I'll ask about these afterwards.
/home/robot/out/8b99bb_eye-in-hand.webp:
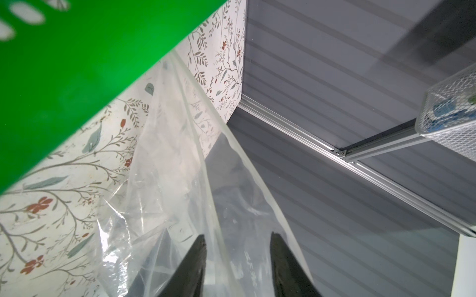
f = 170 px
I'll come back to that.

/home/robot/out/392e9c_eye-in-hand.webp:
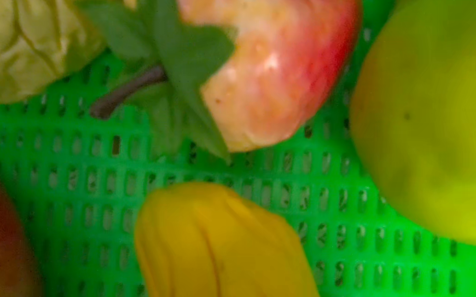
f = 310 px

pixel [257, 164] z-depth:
10.7 cm
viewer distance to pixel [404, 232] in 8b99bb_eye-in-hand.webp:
59.0 cm
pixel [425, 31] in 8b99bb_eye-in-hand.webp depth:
25.1 cm
